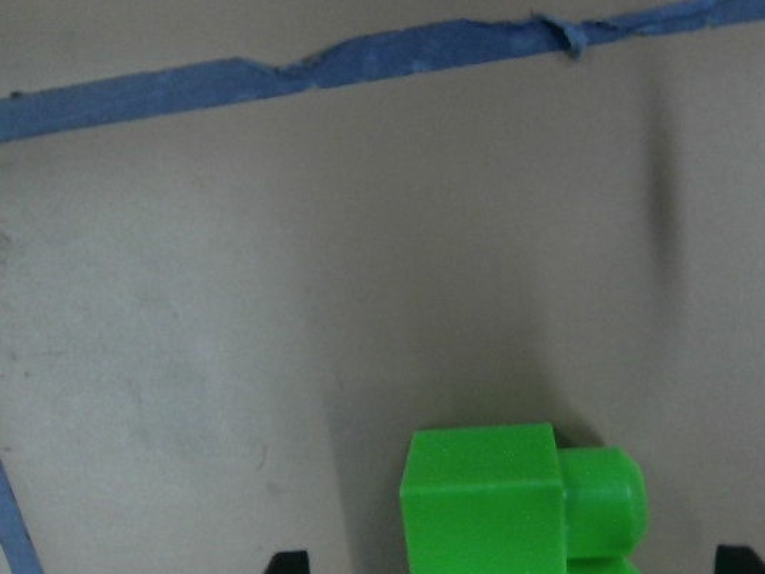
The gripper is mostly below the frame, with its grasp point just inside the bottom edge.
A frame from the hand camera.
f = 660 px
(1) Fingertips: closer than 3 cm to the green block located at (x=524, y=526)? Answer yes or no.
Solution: yes
